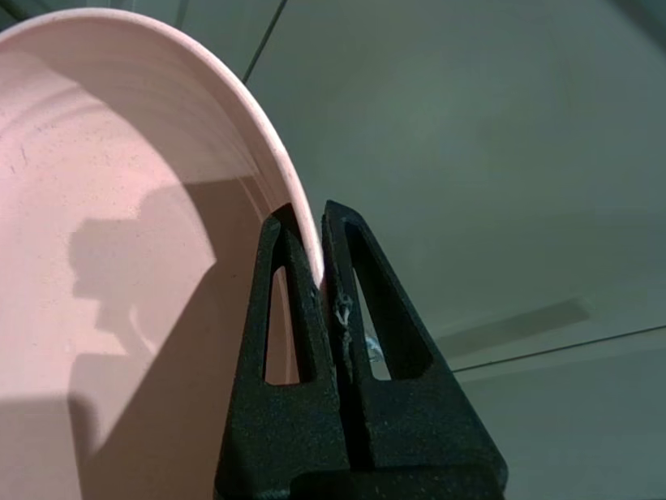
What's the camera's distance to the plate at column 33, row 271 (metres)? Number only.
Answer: 0.193
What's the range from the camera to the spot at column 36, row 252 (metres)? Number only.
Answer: 0.193
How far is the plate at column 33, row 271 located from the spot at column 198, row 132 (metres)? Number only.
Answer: 0.089
